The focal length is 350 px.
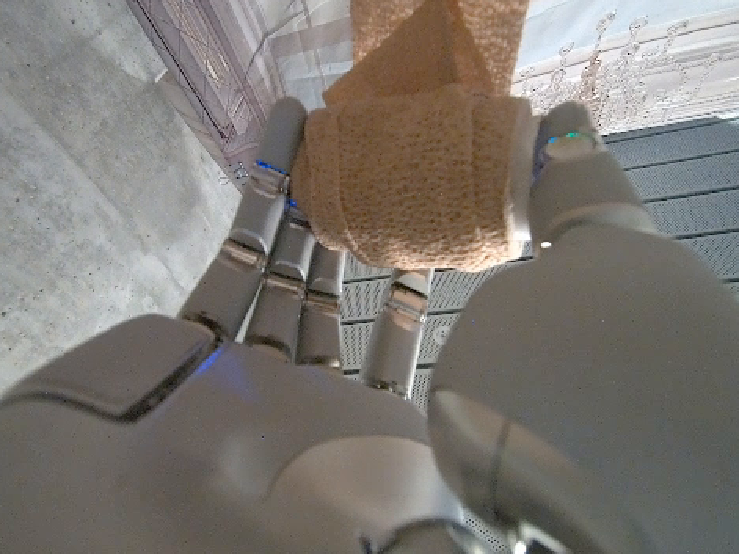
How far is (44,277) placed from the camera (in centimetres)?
48.0

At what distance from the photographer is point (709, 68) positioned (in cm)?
61.1

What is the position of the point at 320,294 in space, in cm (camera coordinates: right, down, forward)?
(-1.9, 0.6, 13.4)

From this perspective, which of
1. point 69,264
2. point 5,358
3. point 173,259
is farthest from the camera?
point 173,259

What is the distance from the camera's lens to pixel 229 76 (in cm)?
66.8

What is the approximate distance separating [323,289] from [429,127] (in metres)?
0.066

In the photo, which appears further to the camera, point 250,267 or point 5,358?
point 5,358

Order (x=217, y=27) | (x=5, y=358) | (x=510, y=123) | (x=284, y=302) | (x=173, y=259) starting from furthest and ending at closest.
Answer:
(x=173, y=259) > (x=217, y=27) > (x=5, y=358) > (x=284, y=302) > (x=510, y=123)

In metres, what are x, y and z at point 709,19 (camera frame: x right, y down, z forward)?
(0.493, -0.346, 0.554)

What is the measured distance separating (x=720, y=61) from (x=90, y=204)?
1.057 metres

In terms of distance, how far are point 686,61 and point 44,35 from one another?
3.352 feet

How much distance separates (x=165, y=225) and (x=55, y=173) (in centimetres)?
23.9

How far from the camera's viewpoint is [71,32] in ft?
1.871

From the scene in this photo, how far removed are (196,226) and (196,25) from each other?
40.9 cm

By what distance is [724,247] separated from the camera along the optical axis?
135.3 centimetres

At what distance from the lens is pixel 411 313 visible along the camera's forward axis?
13.5cm

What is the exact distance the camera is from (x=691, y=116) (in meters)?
0.679

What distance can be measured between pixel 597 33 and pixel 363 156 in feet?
2.153

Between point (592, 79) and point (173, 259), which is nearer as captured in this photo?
point (592, 79)

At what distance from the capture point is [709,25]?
1.841 ft

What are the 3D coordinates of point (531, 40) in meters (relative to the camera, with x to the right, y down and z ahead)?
(0.245, -0.335, 0.561)

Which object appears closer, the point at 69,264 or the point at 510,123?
the point at 510,123

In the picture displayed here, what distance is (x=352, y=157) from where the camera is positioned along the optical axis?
0.104 metres
